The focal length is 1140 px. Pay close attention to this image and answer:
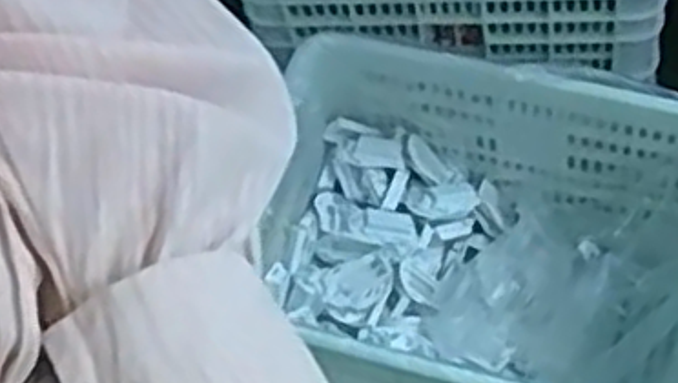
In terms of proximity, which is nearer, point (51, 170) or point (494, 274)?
point (51, 170)

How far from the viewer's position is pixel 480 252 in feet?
4.551

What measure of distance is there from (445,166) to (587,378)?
0.322 meters

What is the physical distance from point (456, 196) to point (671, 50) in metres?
0.362

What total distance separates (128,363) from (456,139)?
109.2 cm

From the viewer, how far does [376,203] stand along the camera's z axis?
1.381 metres

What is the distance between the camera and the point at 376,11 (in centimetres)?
141.2

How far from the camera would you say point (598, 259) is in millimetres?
1299

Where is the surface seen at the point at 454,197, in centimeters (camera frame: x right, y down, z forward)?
(14.4, 0.8, 140.8)

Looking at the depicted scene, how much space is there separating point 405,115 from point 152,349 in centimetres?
107.3

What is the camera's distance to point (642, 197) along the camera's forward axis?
1.342 m

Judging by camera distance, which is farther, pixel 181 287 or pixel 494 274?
pixel 494 274

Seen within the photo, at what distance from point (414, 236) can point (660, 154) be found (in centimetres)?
30.9

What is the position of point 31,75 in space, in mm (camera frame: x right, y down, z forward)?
(-85, -32, 331)

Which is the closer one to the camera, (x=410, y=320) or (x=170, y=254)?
(x=170, y=254)

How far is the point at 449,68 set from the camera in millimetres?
1290

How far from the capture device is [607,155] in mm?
1313

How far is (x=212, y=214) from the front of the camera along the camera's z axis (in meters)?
0.357

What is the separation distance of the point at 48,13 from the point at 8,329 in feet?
0.325

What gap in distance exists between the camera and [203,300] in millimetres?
326

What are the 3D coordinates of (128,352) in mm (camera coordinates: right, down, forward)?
(-57, 44, 317)
